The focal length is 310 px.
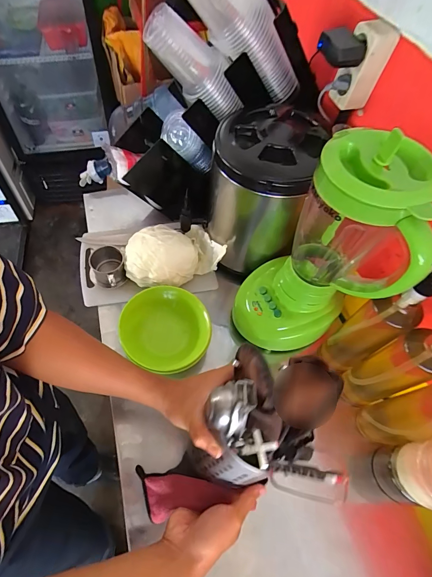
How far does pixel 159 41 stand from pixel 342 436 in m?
0.78

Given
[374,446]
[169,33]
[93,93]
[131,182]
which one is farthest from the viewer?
[93,93]

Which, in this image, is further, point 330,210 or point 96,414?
point 96,414

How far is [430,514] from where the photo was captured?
1.831ft

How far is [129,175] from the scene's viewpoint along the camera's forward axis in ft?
2.11

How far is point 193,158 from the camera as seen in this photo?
27.47 inches

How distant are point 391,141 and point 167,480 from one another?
20.55 inches

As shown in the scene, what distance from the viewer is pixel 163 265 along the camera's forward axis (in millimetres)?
630

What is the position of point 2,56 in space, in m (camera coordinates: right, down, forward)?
(-0.883, -0.947, 1.208)

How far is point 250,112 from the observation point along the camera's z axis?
590 millimetres

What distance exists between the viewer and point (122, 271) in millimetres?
667

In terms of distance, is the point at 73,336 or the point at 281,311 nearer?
the point at 73,336

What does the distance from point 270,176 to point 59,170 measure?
1.48 metres

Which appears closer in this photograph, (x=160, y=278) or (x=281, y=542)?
(x=281, y=542)

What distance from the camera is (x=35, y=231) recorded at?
1735 millimetres

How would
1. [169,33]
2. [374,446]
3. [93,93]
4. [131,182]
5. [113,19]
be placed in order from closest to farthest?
[169,33] < [374,446] < [131,182] < [113,19] < [93,93]

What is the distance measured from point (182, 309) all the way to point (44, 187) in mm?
1475

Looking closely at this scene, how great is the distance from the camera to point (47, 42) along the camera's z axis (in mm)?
1333

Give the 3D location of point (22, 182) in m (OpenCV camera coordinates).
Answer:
(-1.089, -0.588, 1.622)

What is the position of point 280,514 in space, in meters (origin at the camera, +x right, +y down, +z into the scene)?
(0.097, 0.363, 0.495)

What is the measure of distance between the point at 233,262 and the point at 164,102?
53.2 cm

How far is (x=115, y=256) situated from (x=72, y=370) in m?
0.34

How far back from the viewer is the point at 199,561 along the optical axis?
1.086ft
